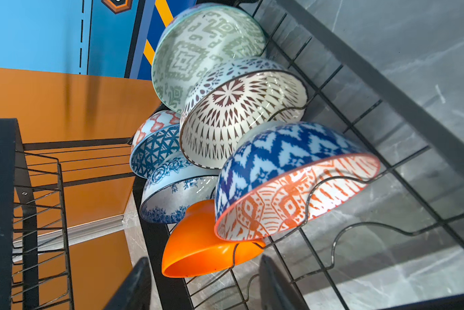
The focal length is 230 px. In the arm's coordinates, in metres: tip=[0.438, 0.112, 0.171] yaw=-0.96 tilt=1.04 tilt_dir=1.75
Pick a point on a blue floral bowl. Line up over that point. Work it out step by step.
Blue floral bowl: pixel (296, 154)
Spot straight below the gripper: (365, 195)
Gap right in the image ≈ 0.003 m
Gap up in the image ≈ 0.041 m
Image right, in the arm's axes = (cos(yaw), sin(yaw)) = (cos(-0.96), sin(-0.96)) = (0.574, -0.819)
Image up, in the arm's axes = (-sin(yaw), cos(yaw)) = (0.819, 0.574)
Move = gap right * image right + gap up * image up = 0.003 * (0.574, -0.819) + 0.041 * (0.819, 0.574) = (0.035, 0.021) m
New position = tip + move = (0.438, 0.112) + (0.035, 0.021) = (0.473, 0.133) m
Length of the move = sqrt(0.035^2 + 0.021^2) = 0.041 m
Lined up before the move (within 0.02 m)? 0.041 >= 0.02, so no
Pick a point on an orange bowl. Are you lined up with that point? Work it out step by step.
Orange bowl: pixel (211, 258)
Spot straight below the gripper: (365, 195)
Gap right in the image ≈ -0.143 m
Gap up in the image ≈ -0.106 m
Image right, in the arm's axes = (cos(yaw), sin(yaw)) = (cos(-0.96), sin(-0.96)) = (0.574, -0.819)
Image up, in the arm's axes = (-sin(yaw), cos(yaw)) = (0.819, 0.574)
Move = gap right * image right + gap up * image up = -0.143 * (0.574, -0.819) + (-0.106) * (0.819, 0.574) = (-0.169, 0.056) m
New position = tip + move = (0.438, 0.112) + (-0.169, 0.056) = (0.269, 0.168) m
Length of the move = sqrt((-0.169)^2 + 0.056^2) = 0.178 m
Lined up (within 0.02 m)? 0.178 >= 0.02, so no
